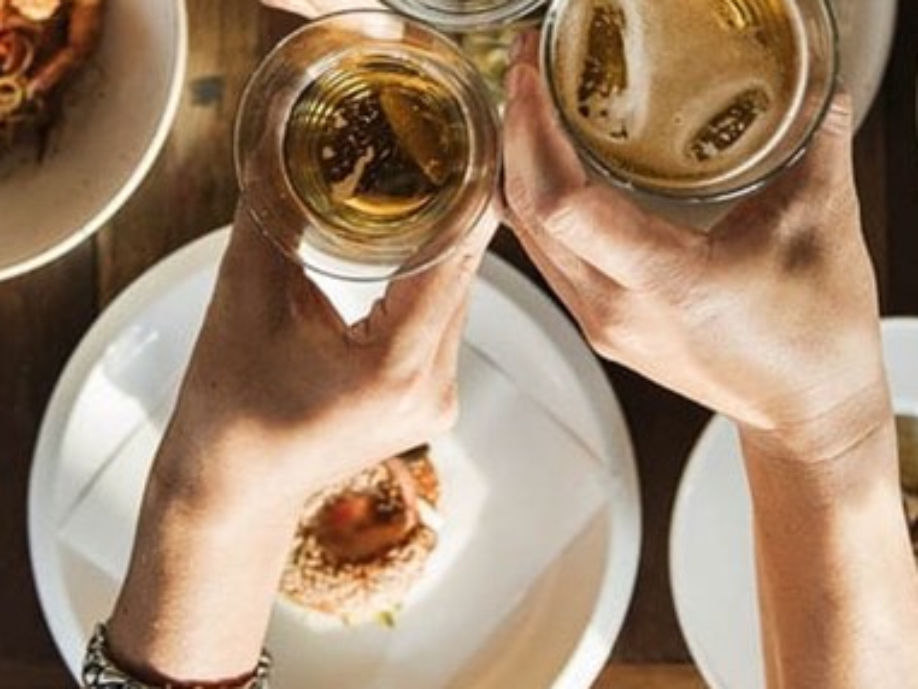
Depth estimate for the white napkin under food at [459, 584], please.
912 millimeters
